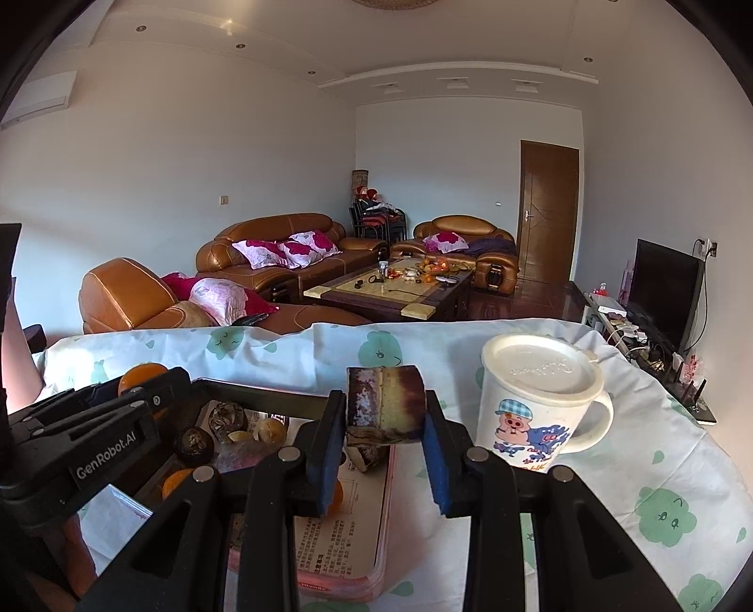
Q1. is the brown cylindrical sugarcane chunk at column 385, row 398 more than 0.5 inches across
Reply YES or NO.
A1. YES

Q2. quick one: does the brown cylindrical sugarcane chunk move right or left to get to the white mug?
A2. right

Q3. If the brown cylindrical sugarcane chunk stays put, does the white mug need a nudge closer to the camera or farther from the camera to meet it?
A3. closer

